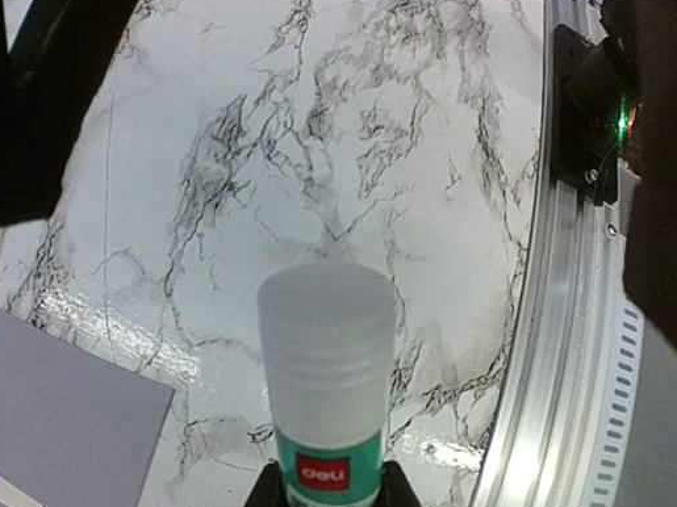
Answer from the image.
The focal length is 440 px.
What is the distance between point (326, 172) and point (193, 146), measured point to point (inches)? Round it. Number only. 3
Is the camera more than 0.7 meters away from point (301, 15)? nope
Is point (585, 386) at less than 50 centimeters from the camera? yep
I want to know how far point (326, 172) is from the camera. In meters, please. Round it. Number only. 0.27
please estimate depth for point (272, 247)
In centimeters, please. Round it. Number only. 24
